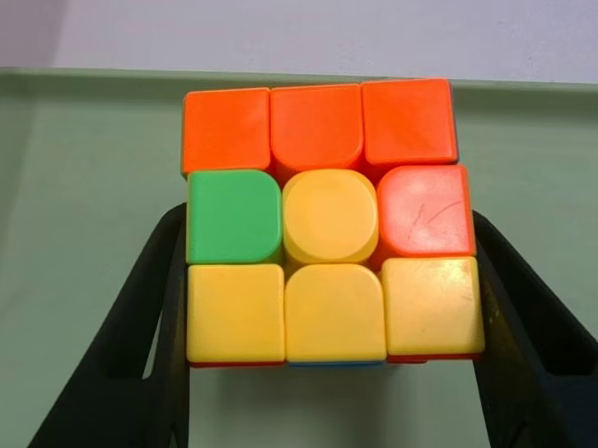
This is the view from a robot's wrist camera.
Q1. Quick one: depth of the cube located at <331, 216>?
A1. I'd estimate 10.8 centimetres.

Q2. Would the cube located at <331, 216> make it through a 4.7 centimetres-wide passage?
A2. Yes.

